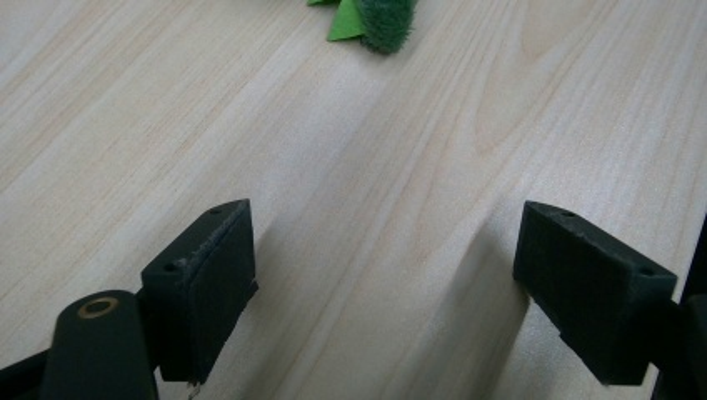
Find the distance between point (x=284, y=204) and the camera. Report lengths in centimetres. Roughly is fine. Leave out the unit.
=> 11
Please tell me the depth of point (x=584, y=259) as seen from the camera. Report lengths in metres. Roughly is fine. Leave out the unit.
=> 0.07
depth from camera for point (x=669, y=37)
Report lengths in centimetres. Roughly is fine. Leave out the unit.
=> 13
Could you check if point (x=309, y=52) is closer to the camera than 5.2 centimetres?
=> No.
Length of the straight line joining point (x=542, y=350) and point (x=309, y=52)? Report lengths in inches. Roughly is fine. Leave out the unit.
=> 5
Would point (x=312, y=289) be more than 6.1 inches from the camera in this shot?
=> No.
